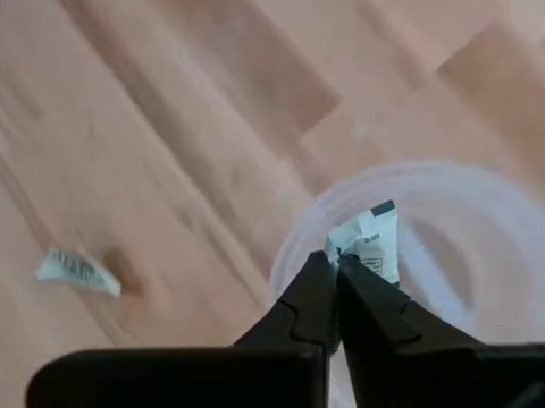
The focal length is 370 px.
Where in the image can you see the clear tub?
(523, 243)

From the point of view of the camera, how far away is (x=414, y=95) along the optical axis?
0.582 ft

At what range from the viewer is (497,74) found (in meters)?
0.167

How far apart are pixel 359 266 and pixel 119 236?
6.64 inches

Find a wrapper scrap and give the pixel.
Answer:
[367,240]

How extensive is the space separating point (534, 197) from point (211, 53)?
0.598 feet

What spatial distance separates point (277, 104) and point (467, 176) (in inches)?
4.03

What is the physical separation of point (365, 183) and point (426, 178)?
0.096ft

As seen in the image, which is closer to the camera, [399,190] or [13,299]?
[399,190]

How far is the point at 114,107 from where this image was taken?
0.228 m

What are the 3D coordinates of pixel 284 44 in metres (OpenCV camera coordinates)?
(0.007, -0.086, 0.200)

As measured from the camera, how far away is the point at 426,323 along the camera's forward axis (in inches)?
2.49

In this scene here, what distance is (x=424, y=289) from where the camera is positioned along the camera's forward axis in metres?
0.170

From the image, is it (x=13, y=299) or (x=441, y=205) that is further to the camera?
(x=13, y=299)

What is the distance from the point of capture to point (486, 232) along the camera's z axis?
164 millimetres

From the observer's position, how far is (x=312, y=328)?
6.4 cm

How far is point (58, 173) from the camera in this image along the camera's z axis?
0.777ft

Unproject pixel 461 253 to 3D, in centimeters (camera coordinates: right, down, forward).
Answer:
(8.9, 2.3, 16.6)

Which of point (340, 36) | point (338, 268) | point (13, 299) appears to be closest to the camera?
point (338, 268)
